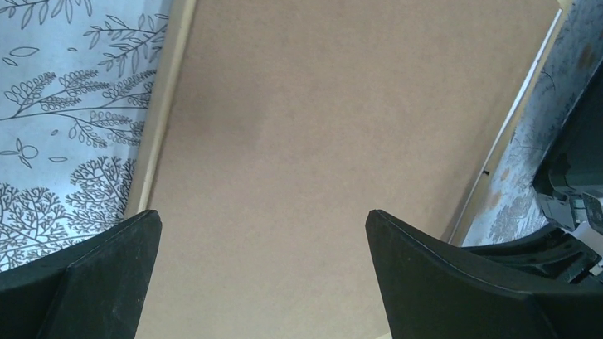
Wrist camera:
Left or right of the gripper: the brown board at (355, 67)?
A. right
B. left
A.
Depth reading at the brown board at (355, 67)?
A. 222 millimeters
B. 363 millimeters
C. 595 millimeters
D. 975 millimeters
A.
